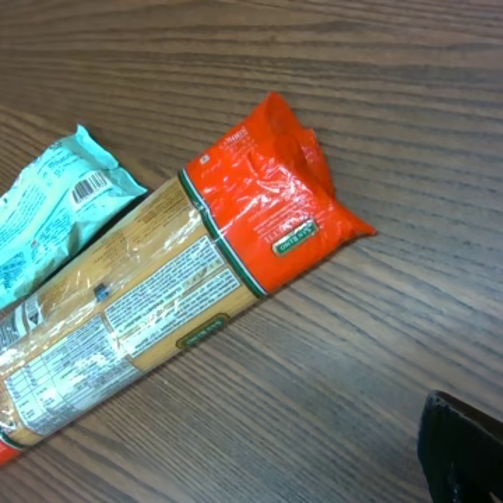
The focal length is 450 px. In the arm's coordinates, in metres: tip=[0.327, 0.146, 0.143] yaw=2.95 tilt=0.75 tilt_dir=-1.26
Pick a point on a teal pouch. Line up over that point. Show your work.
Teal pouch: at (41, 217)
Where the gripper would land: (320, 376)
Error right in the image ≈ -0.178 m
Error up in the image ≈ 0.099 m
Image right, in the arm's axes = (cos(yaw), sin(yaw)) = (cos(2.95), sin(2.95)) = (-0.982, 0.190)
Image up, in the arm's axes = (-sin(yaw), cos(yaw)) = (-0.190, -0.982)
Move = error right × image right + error up × image up = -0.178 × (-0.982, 0.190) + 0.099 × (-0.190, -0.982) = (0.156, -0.131) m
New position = tip + move = (0.327, 0.146) + (0.156, -0.131) = (0.483, 0.015) m
Distance to move = √(0.156² + (-0.131)²) = 0.204 m
Lined up to begin with (within 0.02 m)? 0.204 ≥ 0.02, so no
